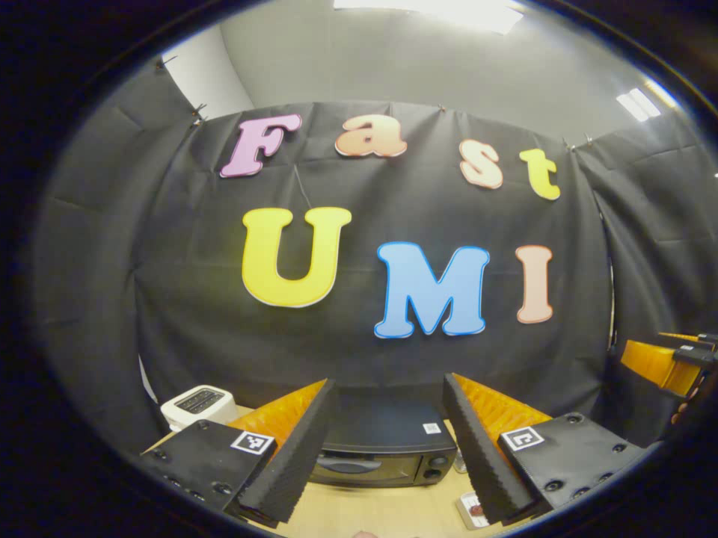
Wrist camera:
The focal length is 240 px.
Looking through the camera, the surface at x=218, y=273 is about 0.693 meters away.
The surface at x=235, y=116 lies at roughly 0.773 meters from the camera.
The surface at x=544, y=167 lies at roughly 0.693 meters from the camera.
The vector from the surface at x=241, y=374 to the surface at x=429, y=438 has a length of 0.630 meters.
From the viewpoint of this photo, the surface at x=307, y=255 is 0.704 meters away.
